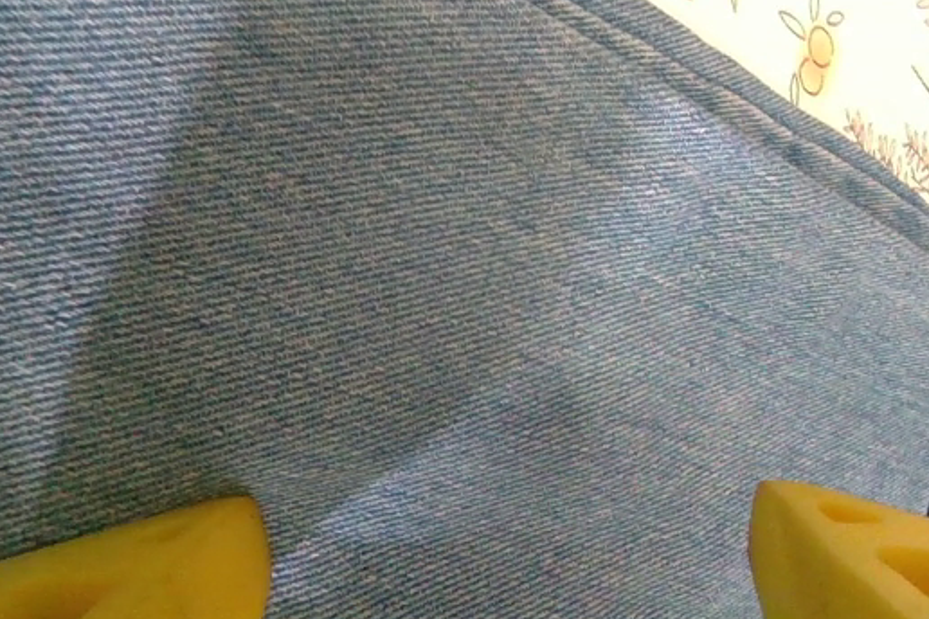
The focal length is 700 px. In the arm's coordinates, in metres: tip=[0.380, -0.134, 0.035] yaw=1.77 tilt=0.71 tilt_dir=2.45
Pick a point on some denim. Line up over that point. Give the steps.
Denim: at (324, 202)
Where the gripper would land: (429, 482)
Offset right in the image ≈ -0.017 m
Offset up in the image ≈ 0.044 m
Image right, in the arm's axes = (cos(yaw), sin(yaw)) = (cos(1.77), sin(1.77)) = (-0.198, 0.980)
Image up, in the arm's axes = (-sin(yaw), cos(yaw)) = (-0.980, -0.198)
Move = offset right · image right + offset up · image up = -0.017 · (-0.198, 0.980) + 0.044 · (-0.980, -0.198) = (-0.040, -0.025) m
Goal = tip + move = (0.380, -0.134) + (-0.040, -0.025) = (0.340, -0.159) m
Distance to move = √((-0.040)² + (-0.025)²) = 0.047 m
Lined up before the move (within 0.02 m)? 0.047 ≥ 0.02, so no
